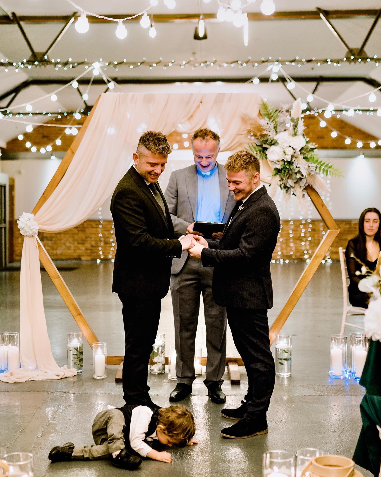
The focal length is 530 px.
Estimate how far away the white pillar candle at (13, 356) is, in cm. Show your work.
Endpoints: (10, 344), (10, 371)
Physical size: about 21.6 cm
Size in pixels = 371 - 344 = 27 px
Distance from the camera = focal length * physical size / size in pixels = 530 * 21.6 / 27 = 424.0 cm
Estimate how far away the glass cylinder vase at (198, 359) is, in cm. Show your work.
Endpoints: (198, 347), (198, 375)
Physical size: about 23.7 cm
Size in pixels = 375 - 347 = 28 px
Distance from the camera = focal length * physical size / size in pixels = 530 * 23.7 / 28 = 448.6 cm
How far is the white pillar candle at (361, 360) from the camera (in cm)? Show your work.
Endpoints: (360, 345), (360, 378)
Physical size: about 25.6 cm
Size in pixels = 378 - 345 = 33 px
Distance from the camera = focal length * physical size / size in pixels = 530 * 25.6 / 33 = 411.2 cm
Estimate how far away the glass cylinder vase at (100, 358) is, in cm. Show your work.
Endpoints: (99, 341), (99, 378)
Physical size: about 29.5 cm
Size in pixels = 378 - 341 = 37 px
Distance from the camera = focal length * physical size / size in pixels = 530 * 29.5 / 37 = 422.6 cm
